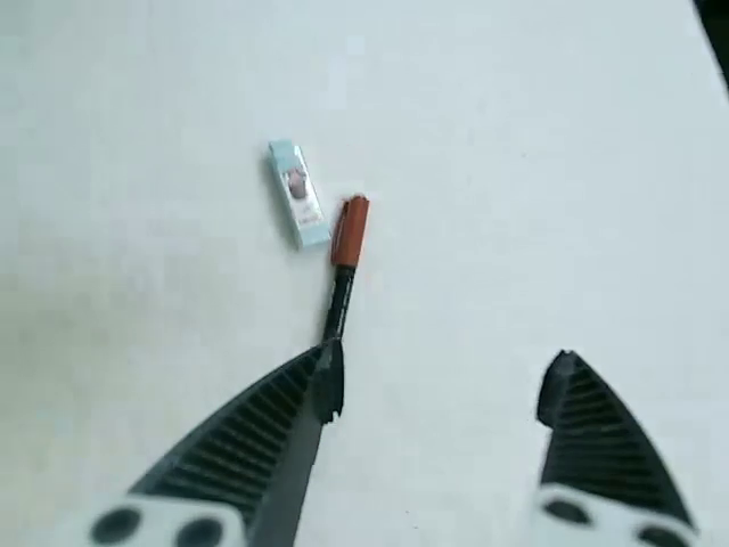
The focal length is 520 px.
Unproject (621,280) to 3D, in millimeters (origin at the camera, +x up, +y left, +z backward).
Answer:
(-11, -184, -362)

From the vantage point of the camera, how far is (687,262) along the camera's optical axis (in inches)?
15.04

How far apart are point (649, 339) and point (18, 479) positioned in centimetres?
38.1

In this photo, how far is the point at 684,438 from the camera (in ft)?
1.139

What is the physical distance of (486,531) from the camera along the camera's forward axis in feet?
0.976

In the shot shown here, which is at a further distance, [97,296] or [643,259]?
[643,259]

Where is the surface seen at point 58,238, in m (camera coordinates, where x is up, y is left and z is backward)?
(0.013, 0.150, -0.261)

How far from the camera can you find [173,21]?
0.287 m

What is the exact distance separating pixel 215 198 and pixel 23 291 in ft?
0.337

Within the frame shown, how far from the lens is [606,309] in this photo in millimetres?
352

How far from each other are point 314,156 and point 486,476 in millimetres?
211

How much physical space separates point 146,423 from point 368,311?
129 mm

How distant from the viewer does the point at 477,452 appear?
12.04 inches

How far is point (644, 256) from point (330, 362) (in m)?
0.327

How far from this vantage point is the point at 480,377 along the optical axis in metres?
0.311

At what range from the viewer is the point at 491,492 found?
303mm

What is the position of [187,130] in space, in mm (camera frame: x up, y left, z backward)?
(74, 93, -283)

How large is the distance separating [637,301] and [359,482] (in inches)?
8.98

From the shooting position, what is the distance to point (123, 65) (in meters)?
0.280

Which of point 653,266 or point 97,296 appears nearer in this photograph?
point 97,296
